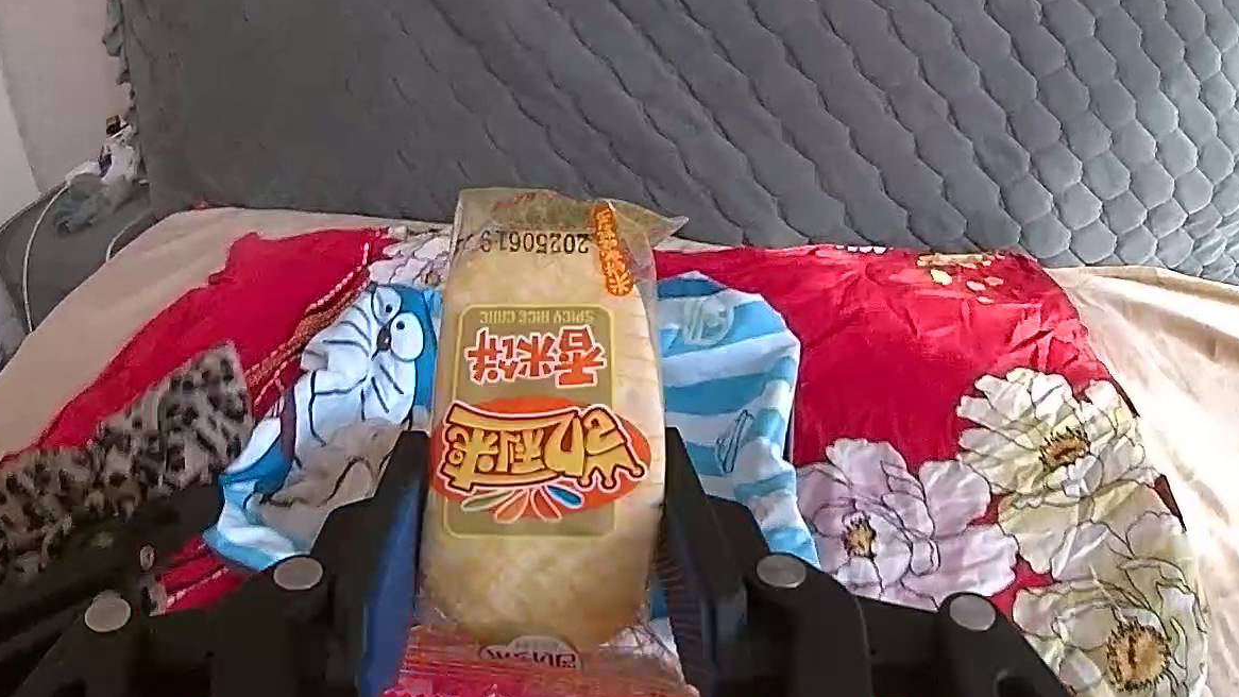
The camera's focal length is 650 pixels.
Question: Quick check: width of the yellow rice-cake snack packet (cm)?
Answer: I'd say 3.8cm.

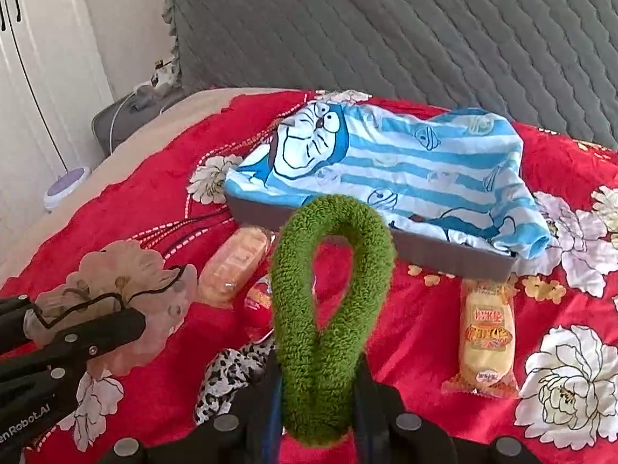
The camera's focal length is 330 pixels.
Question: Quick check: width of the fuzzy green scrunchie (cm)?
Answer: I'd say 3.4cm.

